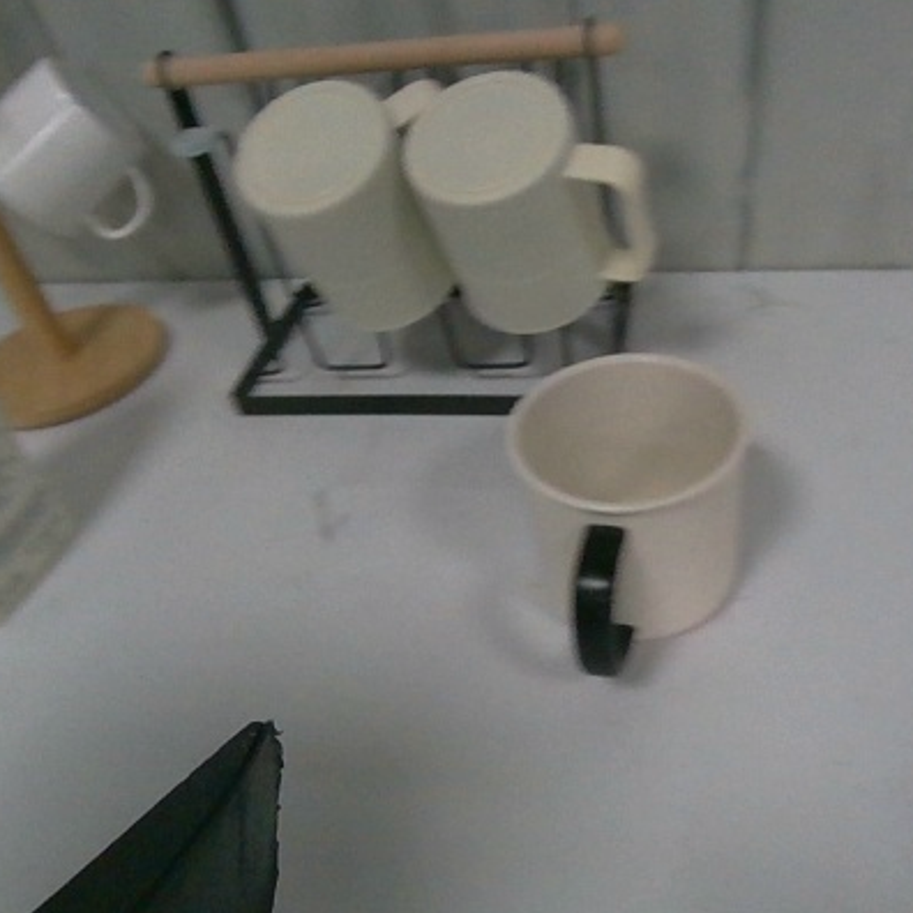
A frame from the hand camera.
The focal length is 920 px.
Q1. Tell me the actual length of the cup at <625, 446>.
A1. 11.9 centimeters

